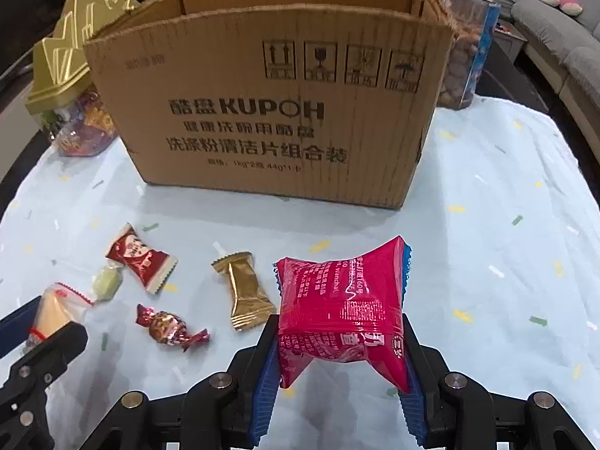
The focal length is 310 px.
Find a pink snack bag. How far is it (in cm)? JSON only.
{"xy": [339, 309], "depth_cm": 9.2}
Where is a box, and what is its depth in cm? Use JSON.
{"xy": [300, 85], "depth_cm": 15.3}
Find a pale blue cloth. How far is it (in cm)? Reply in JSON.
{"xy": [517, 286], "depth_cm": 20.8}
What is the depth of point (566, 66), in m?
0.80
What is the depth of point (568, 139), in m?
0.99
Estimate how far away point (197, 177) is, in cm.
23.2
